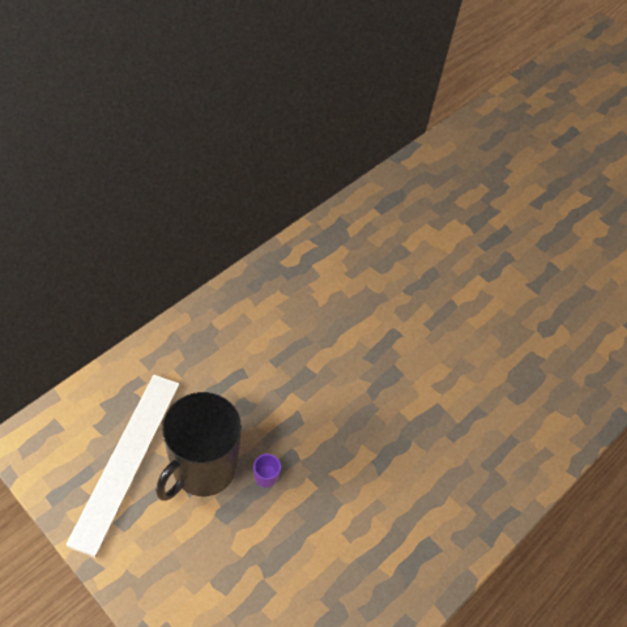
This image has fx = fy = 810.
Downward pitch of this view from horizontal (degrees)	56 deg
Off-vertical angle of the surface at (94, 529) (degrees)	90 deg
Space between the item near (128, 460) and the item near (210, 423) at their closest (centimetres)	3.2 cm
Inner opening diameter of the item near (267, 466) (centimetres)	2.8 cm
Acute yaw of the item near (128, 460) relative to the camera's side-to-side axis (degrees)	72 deg
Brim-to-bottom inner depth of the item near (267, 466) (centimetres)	2.7 cm
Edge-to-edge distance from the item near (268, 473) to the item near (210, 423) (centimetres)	1.9 cm
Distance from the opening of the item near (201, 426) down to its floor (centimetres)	10.8 cm
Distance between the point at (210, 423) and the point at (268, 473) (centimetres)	9.1 cm
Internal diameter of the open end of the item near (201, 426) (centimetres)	8.2 cm
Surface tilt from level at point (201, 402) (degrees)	89 deg
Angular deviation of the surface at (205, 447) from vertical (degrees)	90 deg
